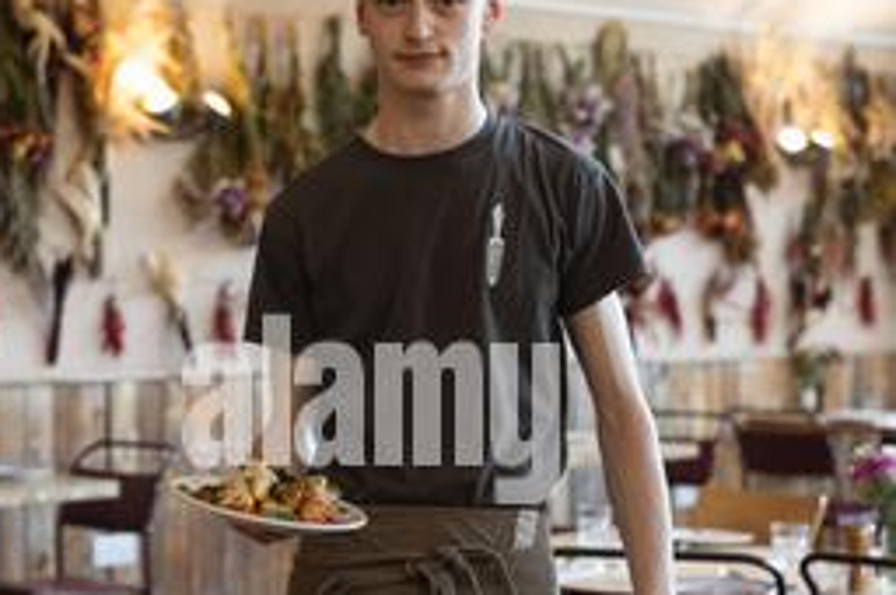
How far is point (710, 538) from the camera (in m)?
5.54
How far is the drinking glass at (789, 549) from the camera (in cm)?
532.8
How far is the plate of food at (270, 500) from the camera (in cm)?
245.1
